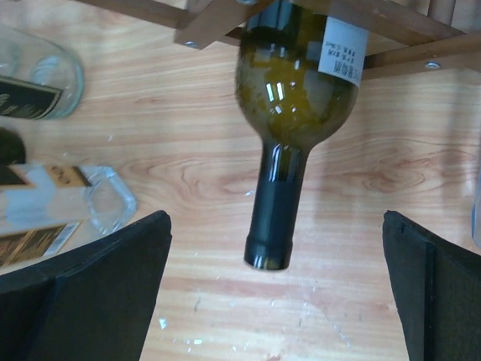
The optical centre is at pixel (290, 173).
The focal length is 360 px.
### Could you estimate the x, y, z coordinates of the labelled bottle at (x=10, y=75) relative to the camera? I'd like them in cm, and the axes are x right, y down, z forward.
[-24.0, -8.4, 30.7]

